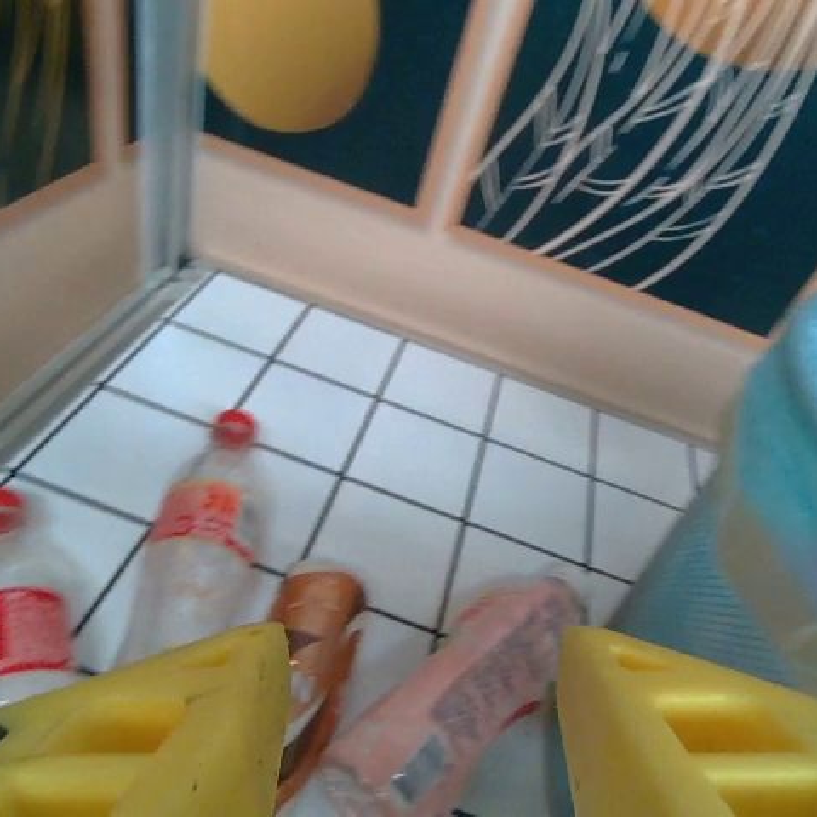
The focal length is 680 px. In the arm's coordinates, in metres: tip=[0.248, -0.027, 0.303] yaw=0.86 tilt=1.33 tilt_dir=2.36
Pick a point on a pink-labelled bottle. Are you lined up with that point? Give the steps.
Pink-labelled bottle: pixel (451, 690)
Where the gripper would land if lowered straight down: below the image
Gap right in the image: about 0.083 m
Gap up in the image: about 0.118 m
Image right, in the arm's axes = (cos(yaw), sin(yaw)) = (cos(0.86), sin(0.86)) = (0.652, 0.758)
Image up, in the arm's axes = (-sin(yaw), cos(yaw)) = (-0.758, 0.652)
Move = gap right * image right + gap up * image up = 0.083 * (0.652, 0.758) + 0.118 * (-0.758, 0.652) = (-0.035, 0.140) m
Goal = tip + move = (0.248, -0.027) + (-0.035, 0.140) = (0.213, 0.113) m
Distance to move = sqrt((-0.035)^2 + 0.140^2) = 0.144 m
Lined up (within 0.02 m)? 0.144 >= 0.02, so no
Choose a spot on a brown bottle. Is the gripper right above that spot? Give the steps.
Brown bottle: pixel (317, 628)
Where the gripper would land if lowered straight down: below the image
Gap right in the image: about 0.011 m
Gap up in the image: about 0.142 m
Image right, in the arm's axes = (cos(yaw), sin(yaw)) = (cos(0.86), sin(0.86)) = (0.652, 0.758)
Image up, in the arm's axes = (-sin(yaw), cos(yaw)) = (-0.758, 0.652)
Move = gap right * image right + gap up * image up = 0.011 * (0.652, 0.758) + 0.142 * (-0.758, 0.652) = (-0.100, 0.101) m
Goal = tip + move = (0.248, -0.027) + (-0.100, 0.101) = (0.148, 0.074) m
Distance to move = sqrt((-0.100)^2 + 0.101^2) = 0.142 m
Lined up (within 0.02 m)? 0.142 >= 0.02, so no
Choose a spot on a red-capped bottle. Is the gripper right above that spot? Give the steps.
Red-capped bottle: pixel (191, 542)
Where the gripper would land if lowered straight down: below the image
Gap right in the image: about -0.064 m
Gap up in the image: about 0.184 m
Image right, in the arm's axes = (cos(yaw), sin(yaw)) = (cos(0.86), sin(0.86)) = (0.652, 0.758)
Image up, in the arm's axes = (-sin(yaw), cos(yaw)) = (-0.758, 0.652)
Move = gap right * image right + gap up * image up = -0.064 * (0.652, 0.758) + 0.184 * (-0.758, 0.652) = (-0.181, 0.071) m
Goal = tip + move = (0.248, -0.027) + (-0.181, 0.071) = (0.067, 0.044) m
Distance to move = sqrt((-0.181)^2 + 0.071^2) = 0.194 m
Lined up (within 0.02 m)? 0.194 >= 0.02, so no
